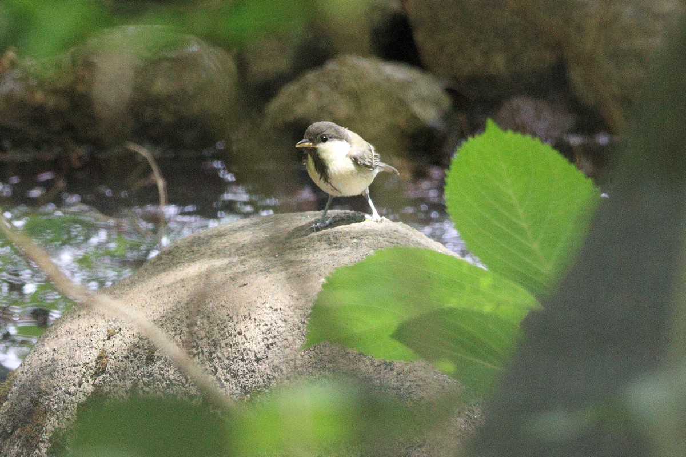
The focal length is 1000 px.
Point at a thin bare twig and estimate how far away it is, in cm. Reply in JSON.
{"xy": [157, 180], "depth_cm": 90.5}
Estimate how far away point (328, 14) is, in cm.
41.8
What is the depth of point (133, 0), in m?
0.394
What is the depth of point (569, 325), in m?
0.384
